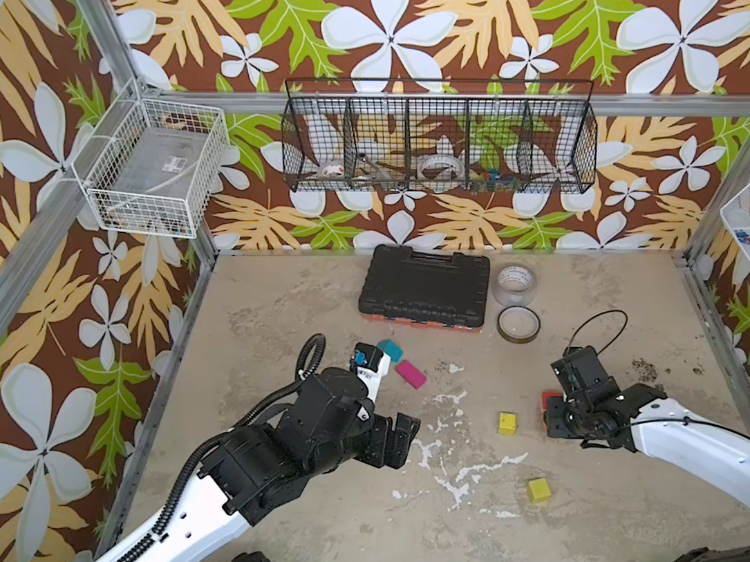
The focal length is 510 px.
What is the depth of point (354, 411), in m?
0.543
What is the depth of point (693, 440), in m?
0.547
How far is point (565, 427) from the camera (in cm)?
81.1
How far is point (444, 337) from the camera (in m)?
1.069
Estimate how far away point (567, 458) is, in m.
0.918
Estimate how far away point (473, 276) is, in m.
1.126
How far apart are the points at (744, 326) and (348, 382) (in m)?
0.932
